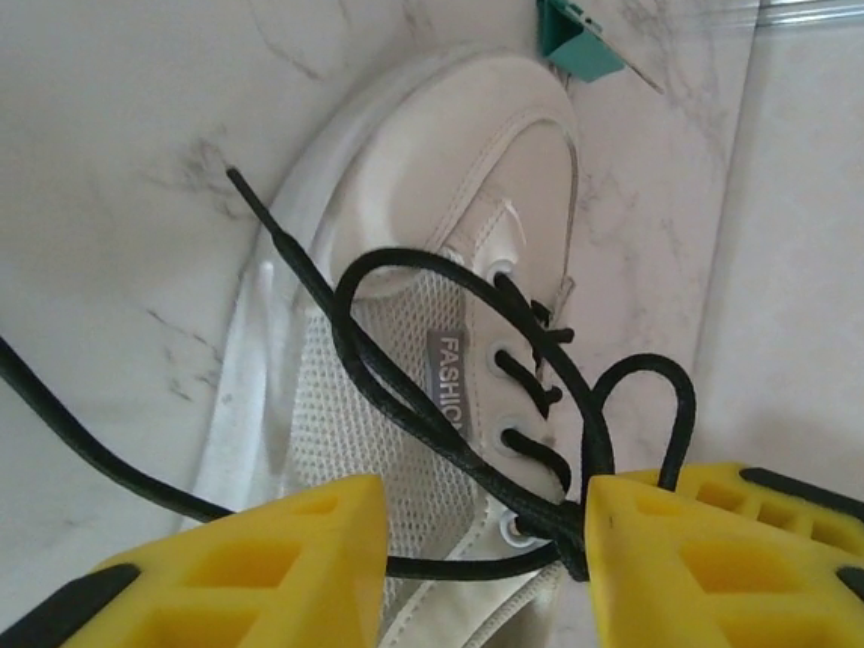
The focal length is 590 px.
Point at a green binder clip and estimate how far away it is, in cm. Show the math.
Position in the image: (575, 45)
Opposite edges: (572, 75), (605, 39)
Size in the image = √((605 - 572)² + (75 - 39)²) = 49 px
Real size ≈ 2.1 cm
Depth = focal length · real size / size in the image = 590 · 2.1 / 49 = 25.3 cm
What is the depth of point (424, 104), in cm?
14.6
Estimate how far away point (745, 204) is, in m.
0.663
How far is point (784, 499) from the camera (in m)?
0.134
